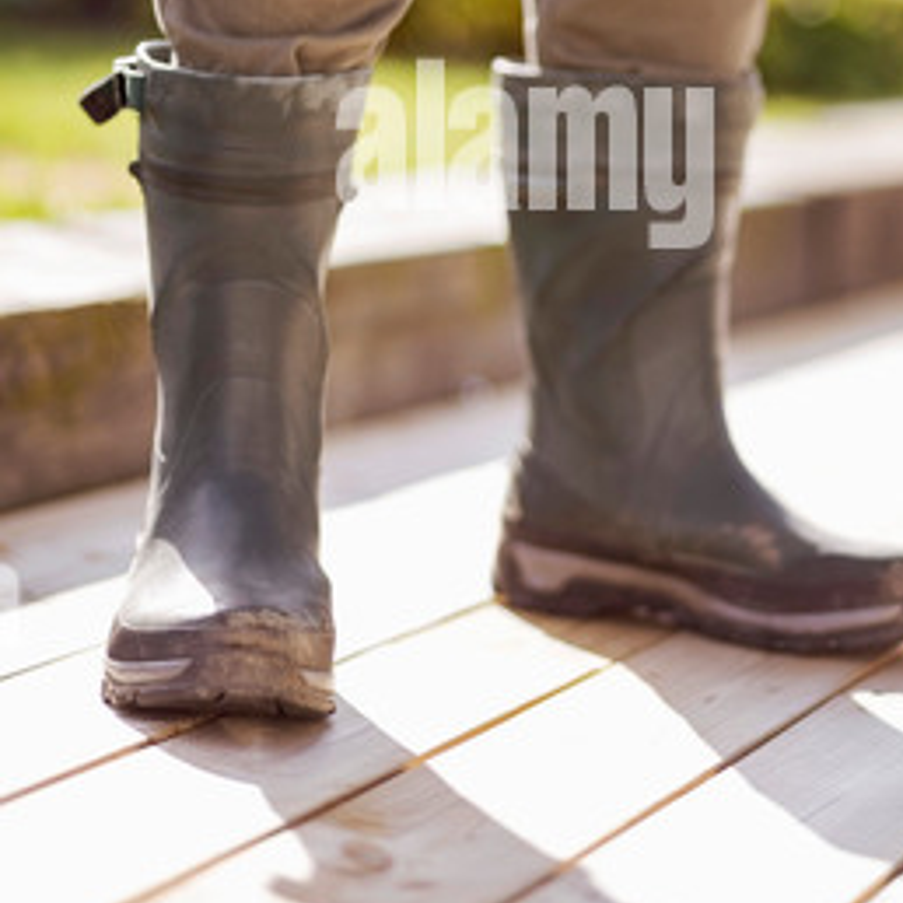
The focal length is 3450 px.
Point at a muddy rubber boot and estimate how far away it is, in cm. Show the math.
Pixel: (232, 386)
Edges: (225, 708), (239, 78)
Apparent span = sqrt((239 - 225)**2 + (708 - 78)**2) = 630 px
Actual span ~ 37.3 cm
Depth = focal length * actual span / apparent span = 3450 * 37.3 / 630 = 204.3 cm
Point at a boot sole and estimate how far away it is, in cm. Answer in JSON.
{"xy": [701, 603], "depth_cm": 225.3}
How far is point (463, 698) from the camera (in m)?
2.08
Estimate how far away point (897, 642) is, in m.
2.25
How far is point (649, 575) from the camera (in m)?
2.27
